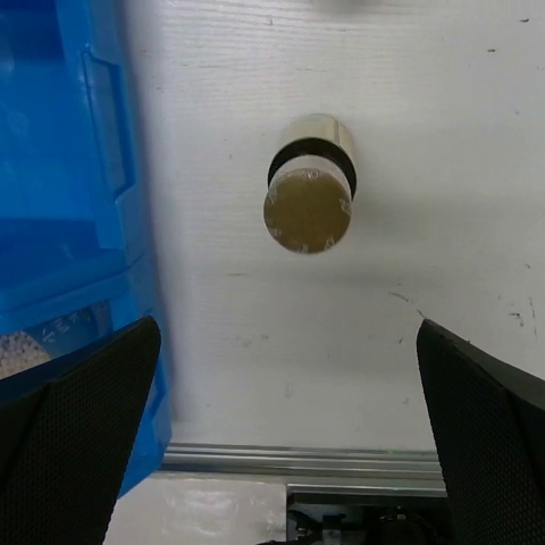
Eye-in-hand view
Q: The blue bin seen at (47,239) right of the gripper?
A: No
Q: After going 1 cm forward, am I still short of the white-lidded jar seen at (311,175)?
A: Yes
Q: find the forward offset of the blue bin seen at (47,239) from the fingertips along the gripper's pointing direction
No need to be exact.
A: 10 cm
